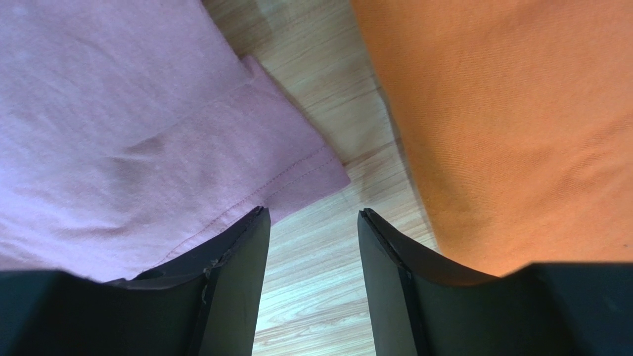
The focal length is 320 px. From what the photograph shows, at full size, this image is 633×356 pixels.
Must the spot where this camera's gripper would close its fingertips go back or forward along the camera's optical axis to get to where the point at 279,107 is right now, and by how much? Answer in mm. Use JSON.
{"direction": "back", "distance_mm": 19}

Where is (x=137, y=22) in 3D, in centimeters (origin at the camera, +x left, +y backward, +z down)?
(4.9, -8.9, -4.3)

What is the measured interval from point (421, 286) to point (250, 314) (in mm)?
74

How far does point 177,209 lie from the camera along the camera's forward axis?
0.155m

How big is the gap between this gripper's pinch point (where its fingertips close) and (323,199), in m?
0.012

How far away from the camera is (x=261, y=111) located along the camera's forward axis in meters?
0.132

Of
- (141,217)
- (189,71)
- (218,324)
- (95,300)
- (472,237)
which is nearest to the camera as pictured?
(95,300)

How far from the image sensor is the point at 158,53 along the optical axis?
0.095 m

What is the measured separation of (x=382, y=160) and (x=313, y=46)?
58 mm

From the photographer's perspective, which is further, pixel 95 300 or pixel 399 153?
pixel 399 153

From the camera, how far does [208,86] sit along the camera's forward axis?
0.353ft

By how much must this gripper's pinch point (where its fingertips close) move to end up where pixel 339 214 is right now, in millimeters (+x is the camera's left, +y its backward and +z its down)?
(-15, -13, 2)

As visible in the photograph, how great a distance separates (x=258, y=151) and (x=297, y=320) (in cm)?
13.0

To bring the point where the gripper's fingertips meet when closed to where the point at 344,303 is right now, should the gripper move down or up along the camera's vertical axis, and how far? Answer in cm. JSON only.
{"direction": "down", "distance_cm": 6.4}

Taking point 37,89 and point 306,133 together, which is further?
point 306,133

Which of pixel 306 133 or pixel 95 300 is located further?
pixel 306 133

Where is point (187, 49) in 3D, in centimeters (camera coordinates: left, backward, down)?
(3.8, -9.6, -3.9)

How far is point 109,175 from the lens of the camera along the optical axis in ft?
0.430

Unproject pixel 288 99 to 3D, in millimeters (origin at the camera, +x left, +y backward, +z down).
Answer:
(10, -130, -32)

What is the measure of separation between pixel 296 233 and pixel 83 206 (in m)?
0.099

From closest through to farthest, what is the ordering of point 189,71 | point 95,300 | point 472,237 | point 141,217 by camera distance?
point 95,300, point 189,71, point 472,237, point 141,217

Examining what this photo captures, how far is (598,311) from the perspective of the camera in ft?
0.102

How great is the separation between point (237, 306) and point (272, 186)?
6.7 centimetres

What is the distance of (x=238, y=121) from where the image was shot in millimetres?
134

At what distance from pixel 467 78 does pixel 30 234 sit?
0.200m

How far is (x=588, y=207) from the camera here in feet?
0.398

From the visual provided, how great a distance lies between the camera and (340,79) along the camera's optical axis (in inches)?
4.92
